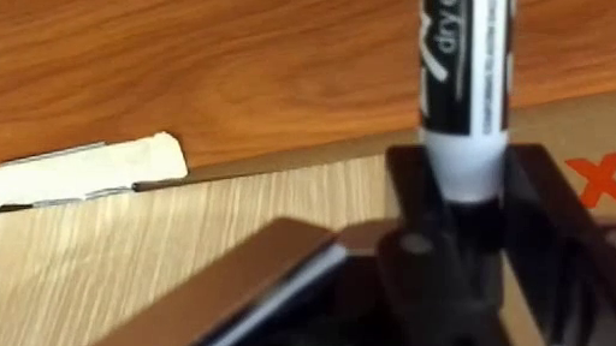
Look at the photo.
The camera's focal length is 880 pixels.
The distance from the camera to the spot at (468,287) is 0.11m.
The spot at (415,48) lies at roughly 0.30m from the camera.
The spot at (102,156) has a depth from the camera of 0.35m.
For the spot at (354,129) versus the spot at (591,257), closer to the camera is the spot at (591,257).
